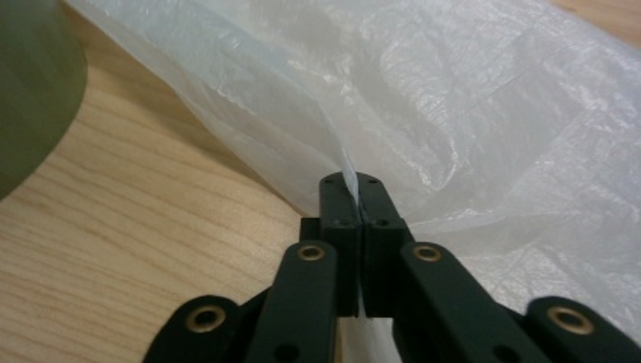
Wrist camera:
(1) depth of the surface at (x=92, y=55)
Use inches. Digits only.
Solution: 6.2
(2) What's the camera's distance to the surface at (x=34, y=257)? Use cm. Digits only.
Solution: 10.5
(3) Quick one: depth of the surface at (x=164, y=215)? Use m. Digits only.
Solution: 0.114
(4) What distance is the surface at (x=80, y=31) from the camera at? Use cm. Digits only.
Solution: 16.8
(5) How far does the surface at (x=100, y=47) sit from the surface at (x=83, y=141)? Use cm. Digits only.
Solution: 6.1
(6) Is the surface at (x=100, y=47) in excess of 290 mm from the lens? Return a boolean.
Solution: false
